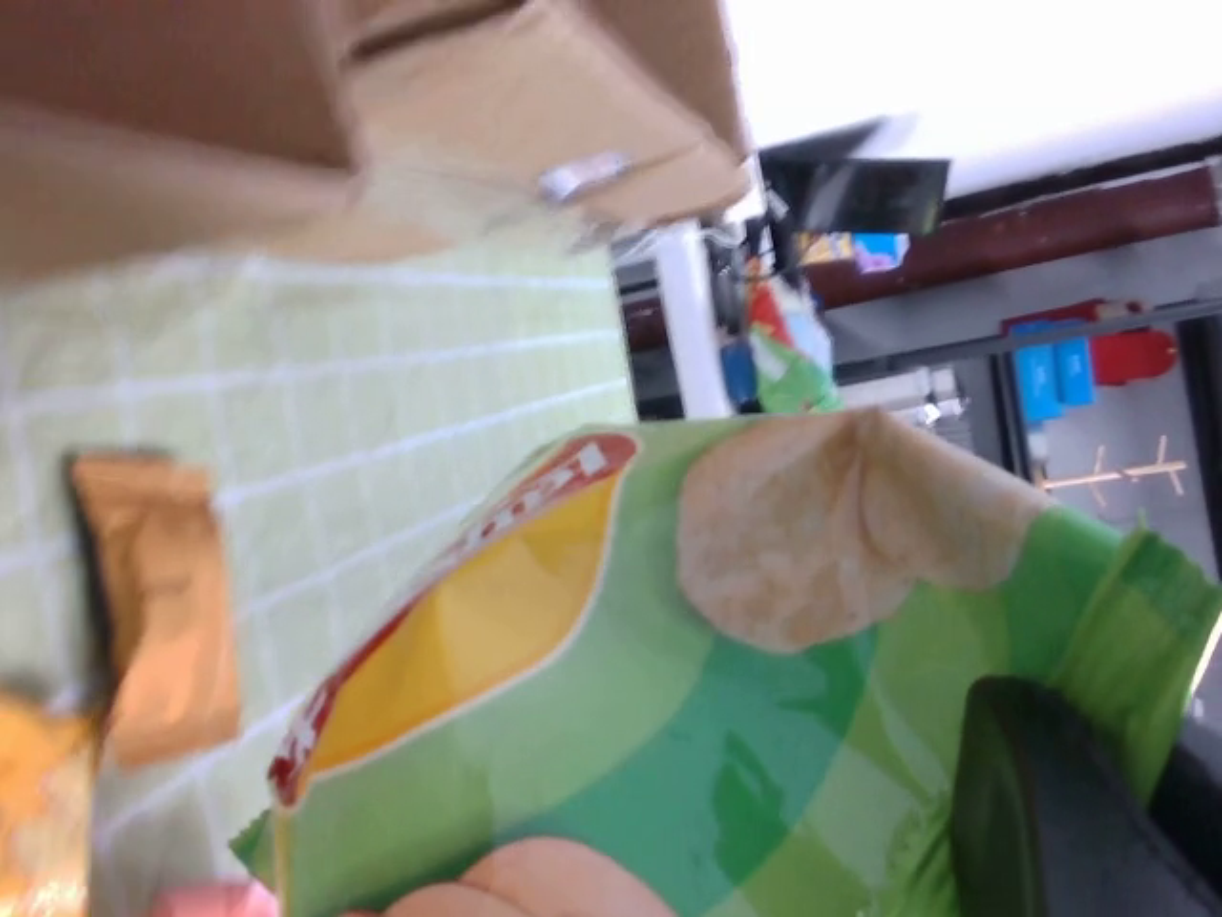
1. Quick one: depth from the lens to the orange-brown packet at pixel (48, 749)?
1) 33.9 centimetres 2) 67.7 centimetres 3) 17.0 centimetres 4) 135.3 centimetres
1
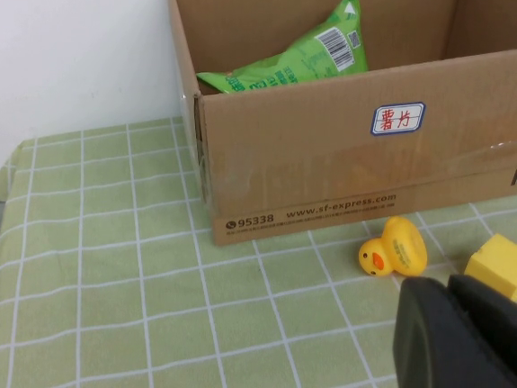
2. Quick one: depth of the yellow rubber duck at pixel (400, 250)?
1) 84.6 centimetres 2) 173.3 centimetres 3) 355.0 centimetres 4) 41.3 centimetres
4
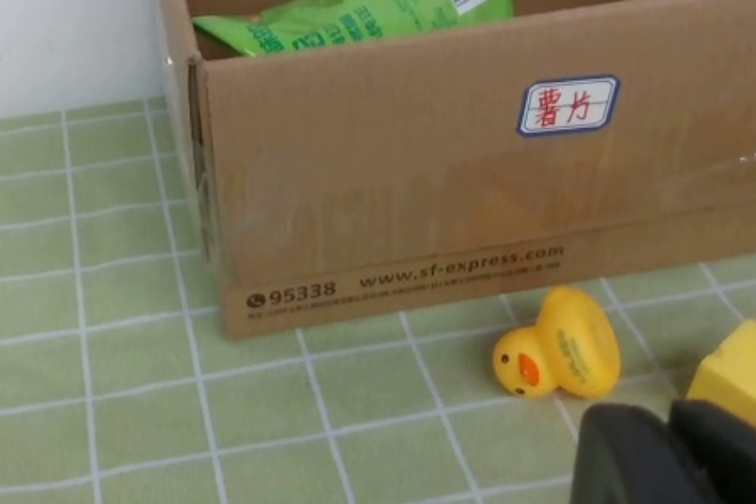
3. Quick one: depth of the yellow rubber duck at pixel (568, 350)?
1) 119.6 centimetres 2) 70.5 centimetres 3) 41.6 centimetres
3
